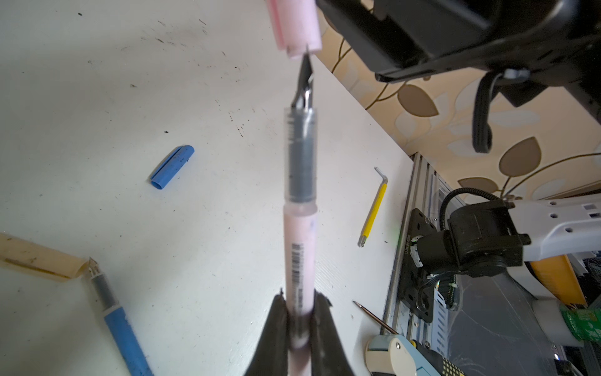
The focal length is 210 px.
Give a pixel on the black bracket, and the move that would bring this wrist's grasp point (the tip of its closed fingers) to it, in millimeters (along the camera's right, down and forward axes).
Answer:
(415, 224), offset (233, 19, 328)

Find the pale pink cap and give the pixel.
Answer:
(297, 29)

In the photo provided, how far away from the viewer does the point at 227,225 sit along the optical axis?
0.796 feet

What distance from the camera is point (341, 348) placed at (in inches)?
2.59

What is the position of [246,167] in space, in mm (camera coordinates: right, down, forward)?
(-73, -25, 287)

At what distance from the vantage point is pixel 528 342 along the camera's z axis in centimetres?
47.2

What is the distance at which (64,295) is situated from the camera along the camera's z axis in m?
0.159

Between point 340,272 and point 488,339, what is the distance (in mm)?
359

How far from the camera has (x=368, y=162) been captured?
0.445 meters

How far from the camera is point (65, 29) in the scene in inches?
9.47

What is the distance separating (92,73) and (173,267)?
0.735 feet

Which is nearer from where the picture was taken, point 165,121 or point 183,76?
point 165,121

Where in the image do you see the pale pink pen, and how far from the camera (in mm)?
(299, 248), 70 mm

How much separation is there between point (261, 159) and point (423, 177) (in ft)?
1.472

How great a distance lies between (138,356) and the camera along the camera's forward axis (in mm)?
160

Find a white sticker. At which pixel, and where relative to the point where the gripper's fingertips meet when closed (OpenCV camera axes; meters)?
[416, 256], offset (0.205, 0.062, 0.274)

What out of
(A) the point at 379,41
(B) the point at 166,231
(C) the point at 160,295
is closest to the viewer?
(A) the point at 379,41

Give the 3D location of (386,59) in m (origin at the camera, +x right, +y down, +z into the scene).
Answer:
(0.041, -0.056, 0.098)

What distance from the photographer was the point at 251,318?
0.216m

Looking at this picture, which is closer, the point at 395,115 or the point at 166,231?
the point at 166,231

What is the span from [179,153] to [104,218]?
8.9 cm
